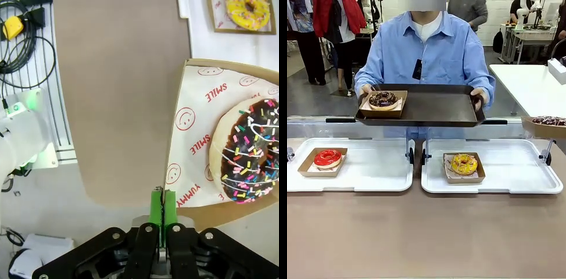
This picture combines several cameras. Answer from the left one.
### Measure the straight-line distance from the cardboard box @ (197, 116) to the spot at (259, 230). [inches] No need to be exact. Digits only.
79

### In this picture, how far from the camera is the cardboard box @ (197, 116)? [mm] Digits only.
142

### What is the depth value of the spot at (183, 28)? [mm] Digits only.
357

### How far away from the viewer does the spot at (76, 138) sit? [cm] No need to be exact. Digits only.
44

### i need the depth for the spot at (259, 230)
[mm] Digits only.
1593

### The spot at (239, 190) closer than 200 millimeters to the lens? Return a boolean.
true

